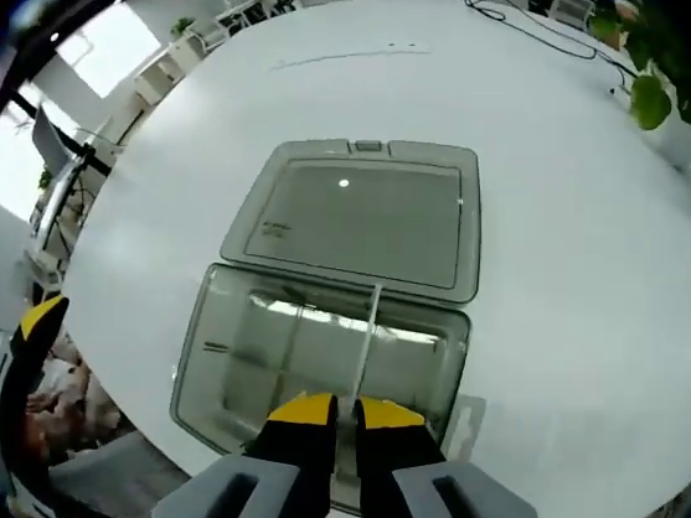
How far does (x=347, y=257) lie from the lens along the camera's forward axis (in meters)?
0.157

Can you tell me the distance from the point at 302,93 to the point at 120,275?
1.153 ft

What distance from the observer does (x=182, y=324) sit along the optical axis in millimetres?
205

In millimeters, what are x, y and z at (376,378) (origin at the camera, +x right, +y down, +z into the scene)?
(19, 75, 151)

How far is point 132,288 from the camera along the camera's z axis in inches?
9.77

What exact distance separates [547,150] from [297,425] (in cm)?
29.1

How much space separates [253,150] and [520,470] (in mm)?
384

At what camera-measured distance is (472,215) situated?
14.4 centimetres

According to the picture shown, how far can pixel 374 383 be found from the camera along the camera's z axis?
15.0cm

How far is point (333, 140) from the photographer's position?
19.8cm

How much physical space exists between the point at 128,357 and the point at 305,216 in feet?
0.879

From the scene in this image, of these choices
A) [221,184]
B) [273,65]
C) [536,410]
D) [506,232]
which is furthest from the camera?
[273,65]

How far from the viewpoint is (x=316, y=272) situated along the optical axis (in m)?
0.155

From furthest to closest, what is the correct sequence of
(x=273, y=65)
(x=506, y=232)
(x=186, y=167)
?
(x=273, y=65) > (x=186, y=167) > (x=506, y=232)

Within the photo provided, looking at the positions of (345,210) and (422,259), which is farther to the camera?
(345,210)

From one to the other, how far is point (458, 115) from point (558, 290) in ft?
0.621

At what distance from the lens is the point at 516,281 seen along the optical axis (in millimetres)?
153

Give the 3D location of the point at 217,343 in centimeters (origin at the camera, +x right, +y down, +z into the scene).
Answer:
(-9.4, 6.0, 16.8)

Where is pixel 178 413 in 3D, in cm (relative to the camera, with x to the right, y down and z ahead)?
(-11.3, 10.0, 12.6)

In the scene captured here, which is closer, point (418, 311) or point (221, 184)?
point (418, 311)

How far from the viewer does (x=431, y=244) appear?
0.148m

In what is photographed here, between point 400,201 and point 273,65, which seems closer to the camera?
point 400,201

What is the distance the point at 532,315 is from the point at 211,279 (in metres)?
0.218
